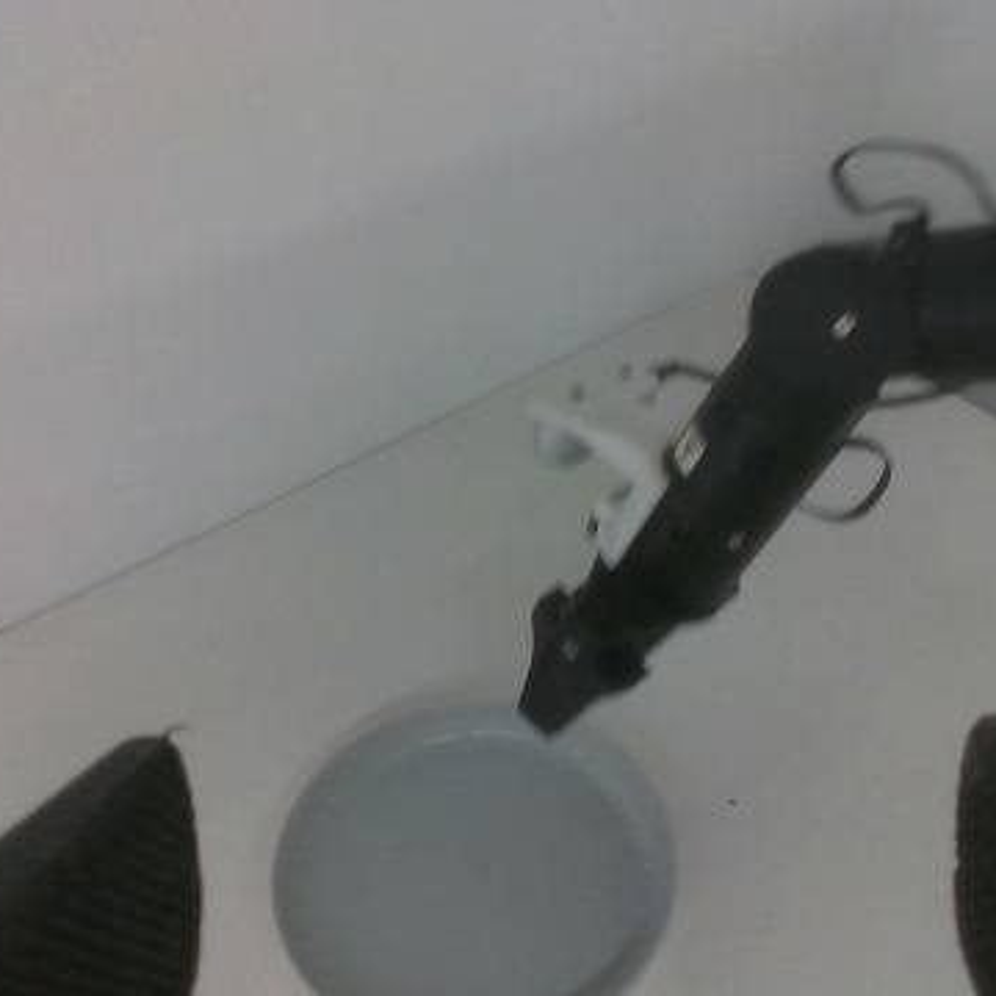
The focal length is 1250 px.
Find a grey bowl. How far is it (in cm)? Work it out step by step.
Location: (474, 853)
Endpoints: (278, 850), (673, 850)
Span in pixels = 673 - 278 = 395 px
True span ≈ 19.0 cm
Depth = focal length * true span / span in pixels = 1250 * 19.0 / 395 = 60.1 cm
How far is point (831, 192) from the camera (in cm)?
101.0
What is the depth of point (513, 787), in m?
0.63
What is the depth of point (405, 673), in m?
0.69
